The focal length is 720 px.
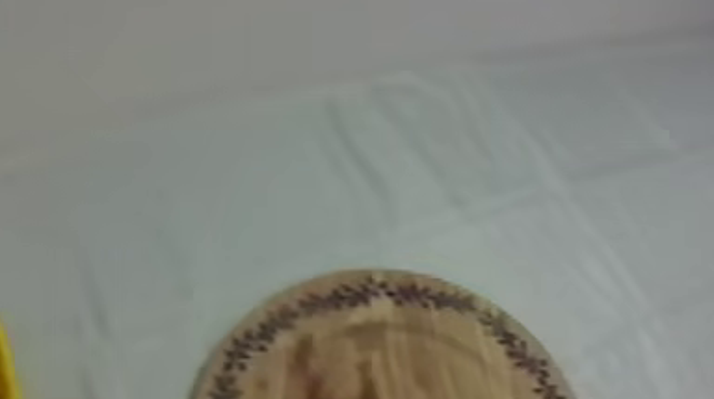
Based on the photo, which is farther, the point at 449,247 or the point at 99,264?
the point at 449,247

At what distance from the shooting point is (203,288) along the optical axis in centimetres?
60.3

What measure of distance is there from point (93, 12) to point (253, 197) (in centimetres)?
23.1

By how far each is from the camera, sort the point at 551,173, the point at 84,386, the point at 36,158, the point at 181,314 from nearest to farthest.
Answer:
the point at 84,386
the point at 181,314
the point at 36,158
the point at 551,173

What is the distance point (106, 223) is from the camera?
0.629 metres

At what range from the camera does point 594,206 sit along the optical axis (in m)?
0.753

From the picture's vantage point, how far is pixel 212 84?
700 millimetres

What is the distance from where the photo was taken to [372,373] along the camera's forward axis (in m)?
0.576

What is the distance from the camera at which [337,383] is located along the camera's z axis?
0.564m

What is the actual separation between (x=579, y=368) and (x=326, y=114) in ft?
1.211

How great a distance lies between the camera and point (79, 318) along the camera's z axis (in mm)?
558

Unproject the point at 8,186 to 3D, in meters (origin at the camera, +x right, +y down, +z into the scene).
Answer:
(-0.330, -0.016, 0.629)

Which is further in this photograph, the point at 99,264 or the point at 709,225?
the point at 709,225

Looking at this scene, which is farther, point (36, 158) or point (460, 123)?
point (460, 123)

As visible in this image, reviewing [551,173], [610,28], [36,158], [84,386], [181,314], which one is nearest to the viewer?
[84,386]

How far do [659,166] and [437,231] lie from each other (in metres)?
0.329

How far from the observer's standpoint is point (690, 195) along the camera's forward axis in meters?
0.802

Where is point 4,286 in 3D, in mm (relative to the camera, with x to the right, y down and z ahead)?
(-300, 72, 560)

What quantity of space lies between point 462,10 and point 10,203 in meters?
0.525

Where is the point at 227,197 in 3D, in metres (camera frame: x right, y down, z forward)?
(-0.122, -0.002, 0.674)

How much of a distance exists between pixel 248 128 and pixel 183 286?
0.663 feet

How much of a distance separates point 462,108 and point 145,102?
353 millimetres

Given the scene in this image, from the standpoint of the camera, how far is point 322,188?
0.703 metres
